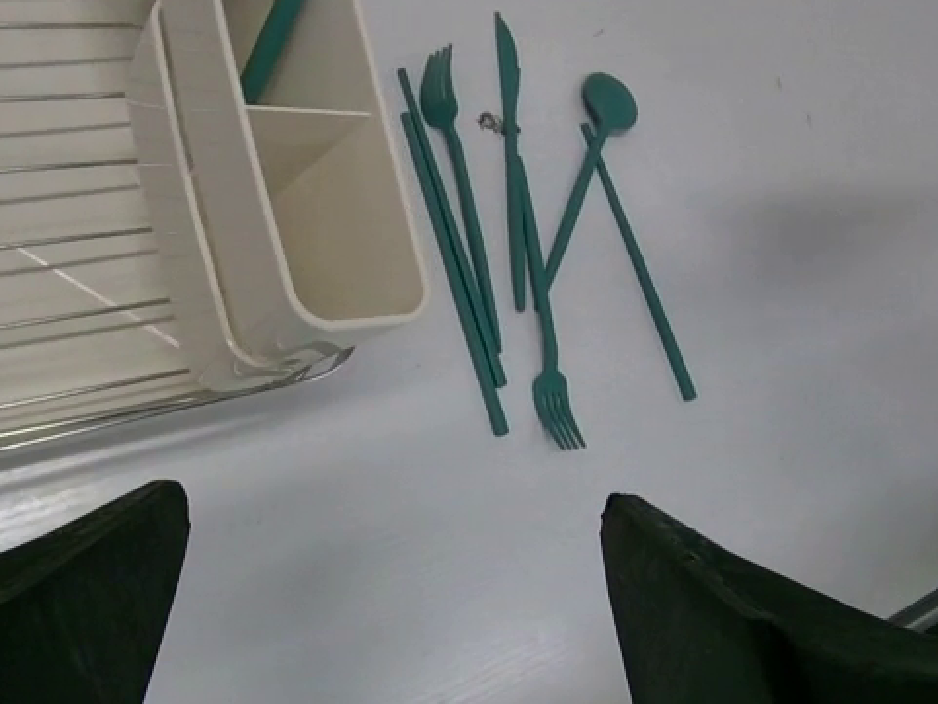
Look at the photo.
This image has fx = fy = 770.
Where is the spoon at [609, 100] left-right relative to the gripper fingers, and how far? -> Something like 4.9 inches to the right.
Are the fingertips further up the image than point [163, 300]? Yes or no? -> No.
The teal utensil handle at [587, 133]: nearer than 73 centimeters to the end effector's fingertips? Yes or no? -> Yes
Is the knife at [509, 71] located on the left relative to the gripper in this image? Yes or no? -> No
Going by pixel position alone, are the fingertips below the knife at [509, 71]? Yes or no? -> Yes.
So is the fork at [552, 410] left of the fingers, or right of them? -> Hmm, right.
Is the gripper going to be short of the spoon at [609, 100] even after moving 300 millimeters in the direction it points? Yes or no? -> Yes
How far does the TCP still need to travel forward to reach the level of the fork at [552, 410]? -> Approximately 8.0 inches.
